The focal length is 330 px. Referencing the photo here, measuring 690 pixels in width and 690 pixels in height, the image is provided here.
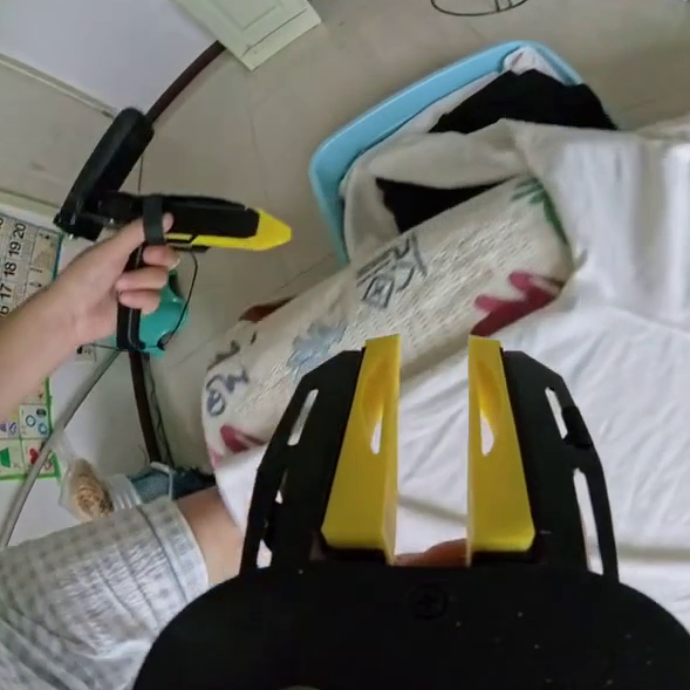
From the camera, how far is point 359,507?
0.066 meters

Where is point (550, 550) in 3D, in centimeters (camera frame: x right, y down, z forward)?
(3.7, 4.0, 4.8)

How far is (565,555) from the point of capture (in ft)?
0.149

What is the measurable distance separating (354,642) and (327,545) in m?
0.024

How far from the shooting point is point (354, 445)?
8.0 centimetres

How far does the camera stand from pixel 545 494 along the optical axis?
0.057m

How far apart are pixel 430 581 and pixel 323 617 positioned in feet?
0.061

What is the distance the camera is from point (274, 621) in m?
0.044

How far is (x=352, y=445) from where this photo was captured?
8.0 centimetres

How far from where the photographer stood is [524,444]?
0.226ft

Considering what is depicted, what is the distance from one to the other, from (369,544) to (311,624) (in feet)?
0.070

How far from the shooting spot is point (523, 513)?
55mm

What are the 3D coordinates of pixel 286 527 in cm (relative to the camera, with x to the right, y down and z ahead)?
(-1.4, 3.8, 6.5)

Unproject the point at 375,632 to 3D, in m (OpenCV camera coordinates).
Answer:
(0.002, 0.044, 0.040)

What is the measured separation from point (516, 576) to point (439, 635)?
16 mm

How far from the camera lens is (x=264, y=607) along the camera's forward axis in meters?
0.046
